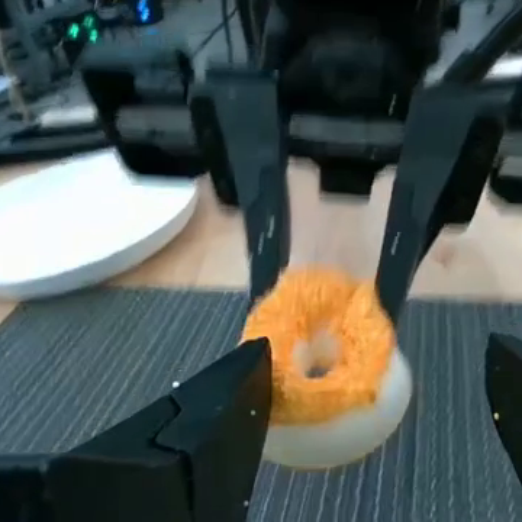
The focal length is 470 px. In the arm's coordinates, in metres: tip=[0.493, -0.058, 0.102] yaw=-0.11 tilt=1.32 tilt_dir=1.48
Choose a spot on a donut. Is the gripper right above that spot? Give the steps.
Donut: at (342, 371)
Going straight down, the gripper lands at: (375, 353)
Offset right in the image ≈ -0.008 m
Offset up in the image ≈ -0.002 m
Image right, in the arm's axes = (cos(yaw), sin(yaw)) = (cos(-0.11), sin(-0.11)) = (0.994, -0.110)
Image up, in the arm's axes = (-sin(yaw), cos(yaw)) = (0.110, 0.994)
Move = offset right × image right + offset up × image up = -0.008 × (0.994, -0.110) + (-0.002) × (0.110, 0.994) = (-0.008, -0.001) m
New position = tip + move = (0.493, -0.058) + (-0.008, -0.001) = (0.485, -0.059) m
Distance to move = √((-0.008)² + (-0.001)²) = 0.008 m
Lined up (within 0.02 m)? 0.008 < 0.02, so yes
